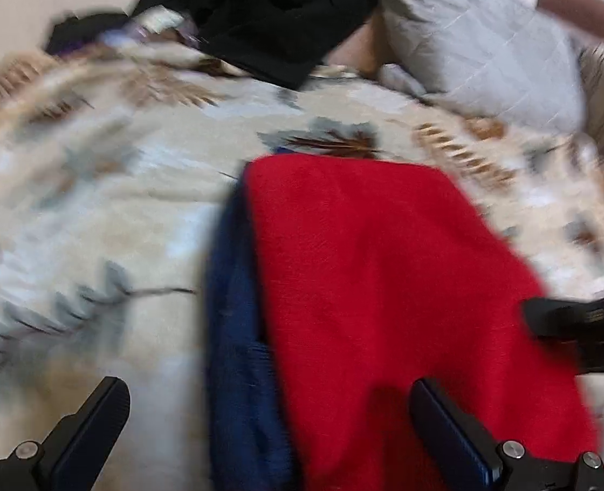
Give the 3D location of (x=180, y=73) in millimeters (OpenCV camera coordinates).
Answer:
(-165, -254, 409)

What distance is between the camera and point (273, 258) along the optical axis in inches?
5.60

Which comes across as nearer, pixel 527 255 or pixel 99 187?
pixel 99 187

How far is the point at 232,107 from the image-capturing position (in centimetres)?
36.9

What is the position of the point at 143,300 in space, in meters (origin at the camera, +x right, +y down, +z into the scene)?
(-0.090, 0.030, 0.172)

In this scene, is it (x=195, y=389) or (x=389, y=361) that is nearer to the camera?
(x=389, y=361)

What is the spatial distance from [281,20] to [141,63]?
0.22 meters

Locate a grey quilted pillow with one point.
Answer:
[473, 31]

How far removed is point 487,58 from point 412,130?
0.26m

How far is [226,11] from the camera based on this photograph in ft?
1.46

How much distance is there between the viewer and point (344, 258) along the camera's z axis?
15.1cm

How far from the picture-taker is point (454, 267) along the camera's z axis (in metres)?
0.16

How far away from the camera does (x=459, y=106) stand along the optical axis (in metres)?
0.46

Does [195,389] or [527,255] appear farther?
[527,255]

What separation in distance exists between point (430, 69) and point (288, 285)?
0.48m

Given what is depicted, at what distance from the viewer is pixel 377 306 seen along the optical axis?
0.14 meters

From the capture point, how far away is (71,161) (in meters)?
0.26

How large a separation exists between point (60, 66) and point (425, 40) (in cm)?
61.7
